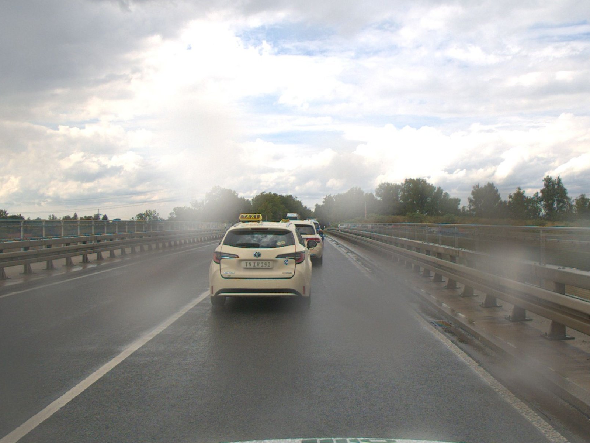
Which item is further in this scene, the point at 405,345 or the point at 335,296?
the point at 335,296

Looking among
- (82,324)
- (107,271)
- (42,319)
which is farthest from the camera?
(107,271)

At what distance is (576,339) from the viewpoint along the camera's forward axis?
22.7 ft

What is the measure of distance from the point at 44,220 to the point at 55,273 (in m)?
8.71

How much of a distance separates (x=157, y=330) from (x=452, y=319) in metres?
4.39

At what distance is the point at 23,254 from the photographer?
47.5 feet

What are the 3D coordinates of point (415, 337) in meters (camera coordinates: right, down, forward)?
(1.55, 1.43, 7.63)

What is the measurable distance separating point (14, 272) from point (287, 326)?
34.6 feet

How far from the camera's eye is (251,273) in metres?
9.55

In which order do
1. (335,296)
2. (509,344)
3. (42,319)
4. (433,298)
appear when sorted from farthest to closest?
(335,296) → (433,298) → (42,319) → (509,344)

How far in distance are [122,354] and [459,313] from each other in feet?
17.0

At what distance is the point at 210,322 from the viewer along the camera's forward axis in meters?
8.88

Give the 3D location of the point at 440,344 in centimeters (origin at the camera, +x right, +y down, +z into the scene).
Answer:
(179, 146, 731)

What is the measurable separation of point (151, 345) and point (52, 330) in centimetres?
195

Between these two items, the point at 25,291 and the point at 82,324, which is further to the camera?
the point at 25,291

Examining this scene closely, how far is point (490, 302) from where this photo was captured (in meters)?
9.75

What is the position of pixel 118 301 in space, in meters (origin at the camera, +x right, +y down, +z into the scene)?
(-3.26, 1.41, 11.14)

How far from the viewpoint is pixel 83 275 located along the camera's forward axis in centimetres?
1597

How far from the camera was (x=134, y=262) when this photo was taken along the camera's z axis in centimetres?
2076

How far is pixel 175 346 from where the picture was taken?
7.19 m

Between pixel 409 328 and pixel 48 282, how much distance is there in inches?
383

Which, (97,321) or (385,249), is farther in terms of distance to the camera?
(385,249)

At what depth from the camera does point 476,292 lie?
36.6ft
